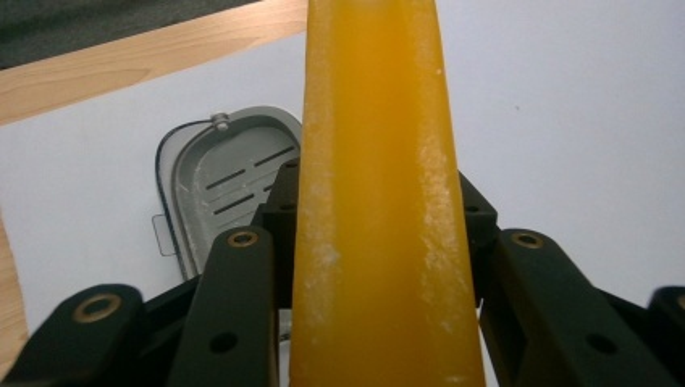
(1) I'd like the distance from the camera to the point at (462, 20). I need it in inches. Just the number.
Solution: 11.9
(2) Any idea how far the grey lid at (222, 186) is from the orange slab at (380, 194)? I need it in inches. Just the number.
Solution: 5.8
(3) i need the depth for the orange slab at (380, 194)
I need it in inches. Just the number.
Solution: 2.9
